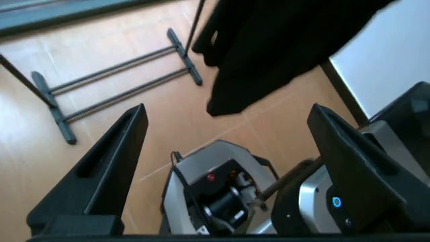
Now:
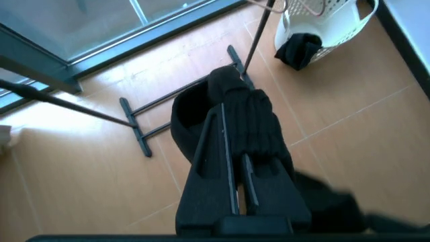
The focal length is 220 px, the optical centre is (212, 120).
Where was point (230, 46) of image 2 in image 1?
[169, 29]
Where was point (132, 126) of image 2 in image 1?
[50, 105]
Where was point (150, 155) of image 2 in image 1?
[73, 142]
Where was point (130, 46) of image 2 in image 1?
[50, 13]
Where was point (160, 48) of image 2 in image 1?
[90, 23]
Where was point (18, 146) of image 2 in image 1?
out of view
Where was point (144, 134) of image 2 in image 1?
[65, 115]
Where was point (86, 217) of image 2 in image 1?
out of view
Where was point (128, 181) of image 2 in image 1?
[40, 176]
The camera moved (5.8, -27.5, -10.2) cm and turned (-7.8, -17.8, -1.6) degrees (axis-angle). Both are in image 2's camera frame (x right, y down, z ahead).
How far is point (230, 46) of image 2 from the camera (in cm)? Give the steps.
Same point in image 1: (169, 29)
Lens distortion: small
With the camera's turn undone = (169, 29) rotated by (7.8, 17.8, 1.6) degrees = (241, -8)
Disparity in y = -8 − 46 = -54 px
Pixels from centre = -8 − 120 = -128 px
Depth = (focal length × move down − pixels from centre × move ahead) / disparity = (220 × (-27.5) − (-128) × (-10.2)) / (-54) = (-6050 − 1305.6) / (-54) = -7355.6 / (-54) = 136.2 cm
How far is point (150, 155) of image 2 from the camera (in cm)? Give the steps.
Same point in image 1: (73, 142)
Lens distortion: small
With the camera's turn undone = (73, 142) rotated by (7.8, 17.8, 1.6) degrees = (155, 108)
Disparity in y = 108 − 155 = -47 px
Pixels from centre = 108 − 120 = -12 px
Depth = (focal length × move down − pixels from centre × move ahead) / disparity = (220 × (-27.5) − (-12) × (-10.2)) / (-47) = (-6050 − 122.4) / (-47) = -6172.4 / (-47) = 131.3 cm
